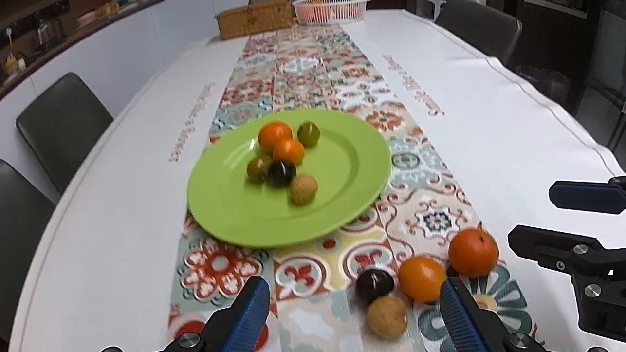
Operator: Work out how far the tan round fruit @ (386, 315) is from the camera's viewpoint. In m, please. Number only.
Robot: 0.184
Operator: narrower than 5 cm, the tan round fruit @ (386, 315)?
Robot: yep
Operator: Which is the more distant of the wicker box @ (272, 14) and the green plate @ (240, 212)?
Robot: wicker box
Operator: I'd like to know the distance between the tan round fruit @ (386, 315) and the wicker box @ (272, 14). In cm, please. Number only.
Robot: 97.7
